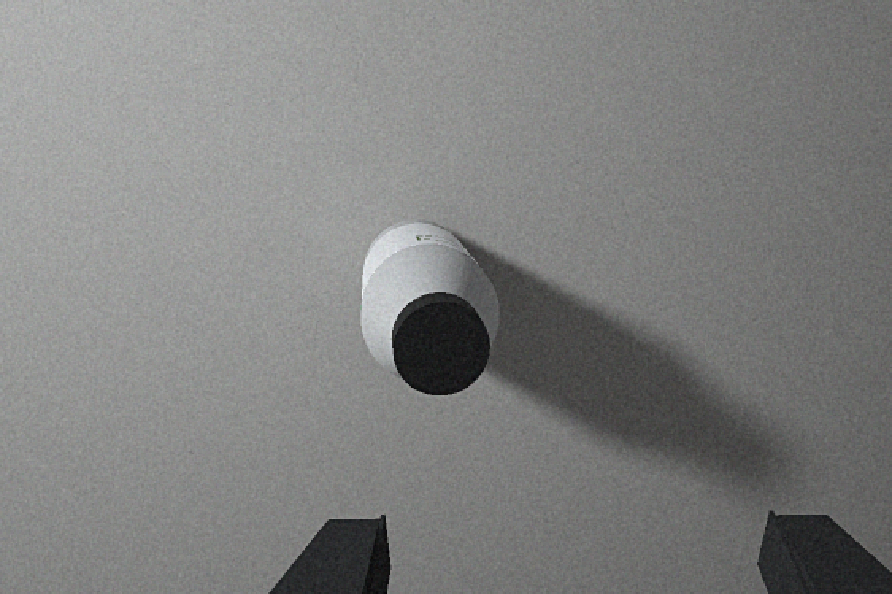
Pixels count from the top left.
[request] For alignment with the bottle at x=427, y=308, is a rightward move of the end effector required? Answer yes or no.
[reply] No.
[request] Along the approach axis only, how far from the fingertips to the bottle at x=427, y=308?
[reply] 0.099 metres.
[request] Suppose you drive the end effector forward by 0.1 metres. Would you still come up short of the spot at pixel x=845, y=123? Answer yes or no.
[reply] Yes.
